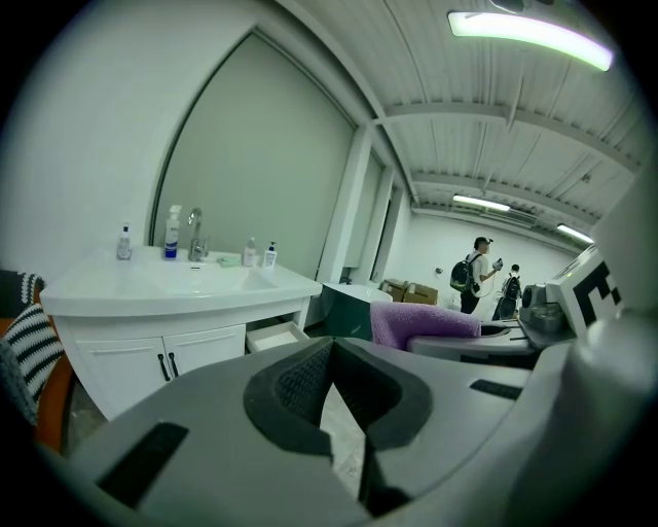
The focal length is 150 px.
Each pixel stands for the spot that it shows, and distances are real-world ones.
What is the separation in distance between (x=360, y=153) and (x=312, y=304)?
5.897 feet

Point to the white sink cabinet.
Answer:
(163, 293)

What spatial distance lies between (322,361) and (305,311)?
740 millimetres

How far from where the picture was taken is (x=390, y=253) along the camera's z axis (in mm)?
3277

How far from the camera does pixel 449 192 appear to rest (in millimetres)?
2930

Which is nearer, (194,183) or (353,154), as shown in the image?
(194,183)

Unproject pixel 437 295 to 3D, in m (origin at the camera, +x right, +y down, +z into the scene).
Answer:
(2.049, 0.632, 2.586)

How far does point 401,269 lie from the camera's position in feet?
13.902

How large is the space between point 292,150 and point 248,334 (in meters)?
1.342

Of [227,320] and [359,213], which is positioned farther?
[359,213]

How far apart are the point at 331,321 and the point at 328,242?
34.92 inches

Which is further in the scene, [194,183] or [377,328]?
[194,183]

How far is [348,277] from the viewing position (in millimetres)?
2786

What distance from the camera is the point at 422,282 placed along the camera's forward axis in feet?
12.972

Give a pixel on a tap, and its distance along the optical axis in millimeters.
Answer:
(193,236), 599 millimeters

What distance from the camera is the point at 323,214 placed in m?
1.656

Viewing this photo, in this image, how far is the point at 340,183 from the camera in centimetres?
172.3

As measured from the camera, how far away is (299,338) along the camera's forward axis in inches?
28.12

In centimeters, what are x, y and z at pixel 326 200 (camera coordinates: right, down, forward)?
(-4.0, -68.7, 162.6)
